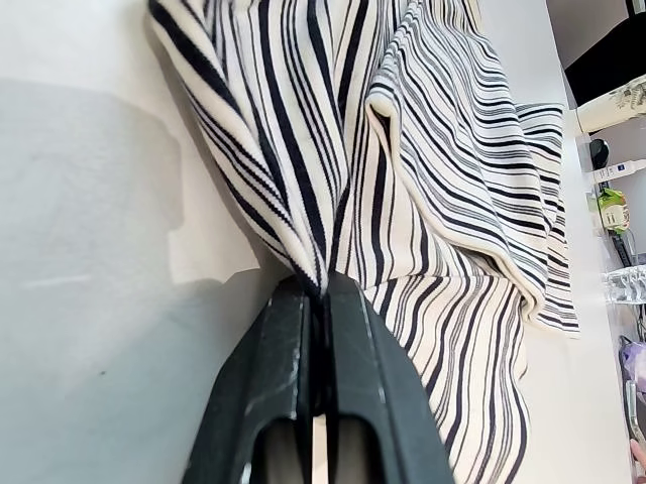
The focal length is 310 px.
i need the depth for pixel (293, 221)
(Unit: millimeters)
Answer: 83 millimeters
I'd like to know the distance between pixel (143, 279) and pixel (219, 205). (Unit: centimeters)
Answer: 2.7 centimeters
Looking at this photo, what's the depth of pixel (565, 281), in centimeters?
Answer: 26.2 centimeters
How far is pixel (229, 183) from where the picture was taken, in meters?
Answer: 0.082 meters
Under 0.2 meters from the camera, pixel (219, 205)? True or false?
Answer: true
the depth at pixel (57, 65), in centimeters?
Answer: 6.7 centimeters
